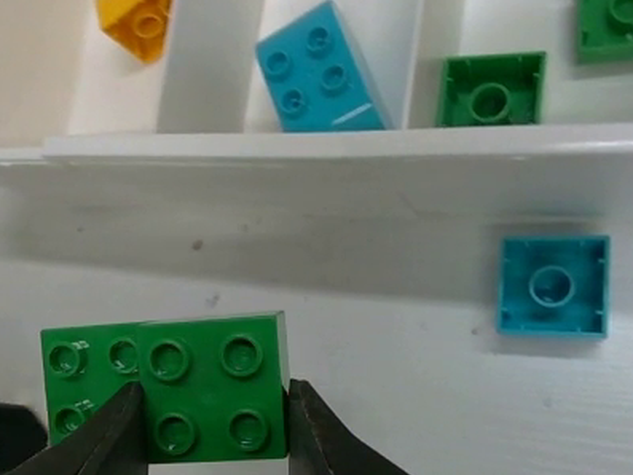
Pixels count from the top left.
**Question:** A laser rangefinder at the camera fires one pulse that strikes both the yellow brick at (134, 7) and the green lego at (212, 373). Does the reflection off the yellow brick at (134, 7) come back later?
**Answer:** yes

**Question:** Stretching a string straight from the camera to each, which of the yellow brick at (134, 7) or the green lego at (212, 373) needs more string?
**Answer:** the yellow brick

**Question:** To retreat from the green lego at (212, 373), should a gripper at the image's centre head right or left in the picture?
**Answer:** right

